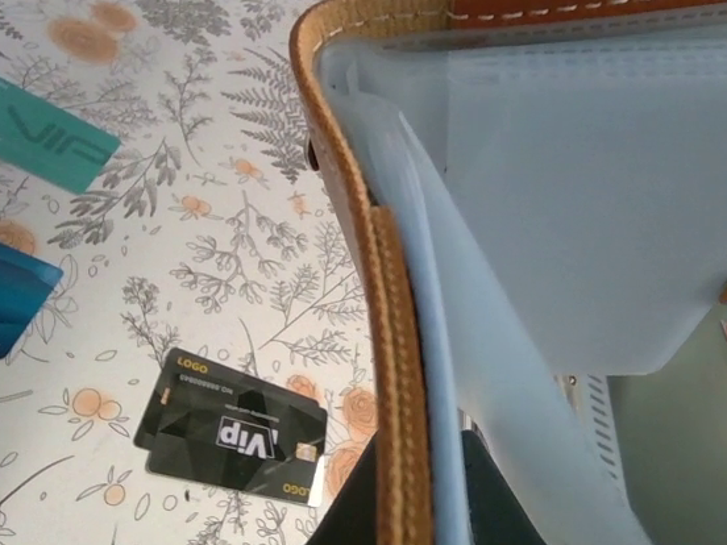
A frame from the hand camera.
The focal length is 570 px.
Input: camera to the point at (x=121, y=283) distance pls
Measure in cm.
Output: 30.4 cm
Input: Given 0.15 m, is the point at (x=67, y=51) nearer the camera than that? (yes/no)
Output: No
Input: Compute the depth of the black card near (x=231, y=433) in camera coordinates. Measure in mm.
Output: 290 mm
